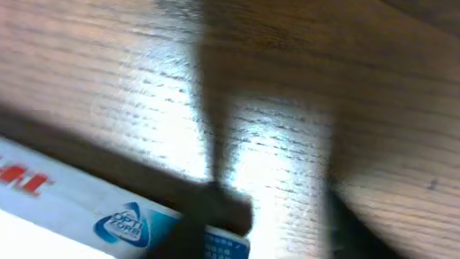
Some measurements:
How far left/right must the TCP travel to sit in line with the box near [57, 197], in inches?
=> left 2.5 inches
